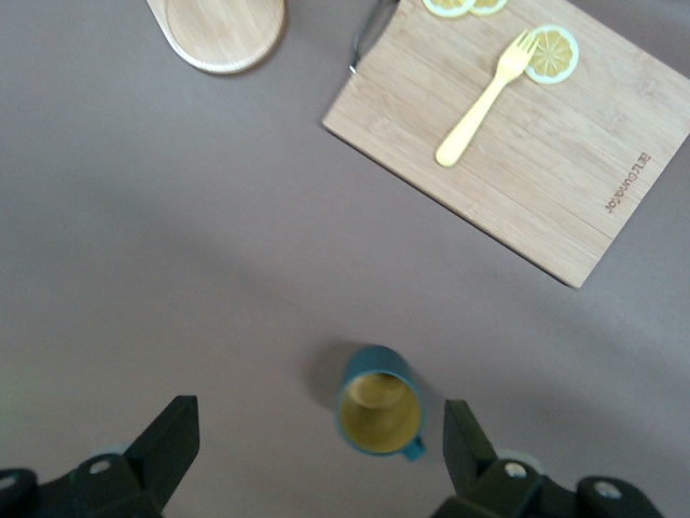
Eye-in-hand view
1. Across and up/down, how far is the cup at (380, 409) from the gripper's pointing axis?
Right by 0.045 m, down by 0.124 m
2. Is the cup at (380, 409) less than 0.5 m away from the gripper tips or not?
Yes
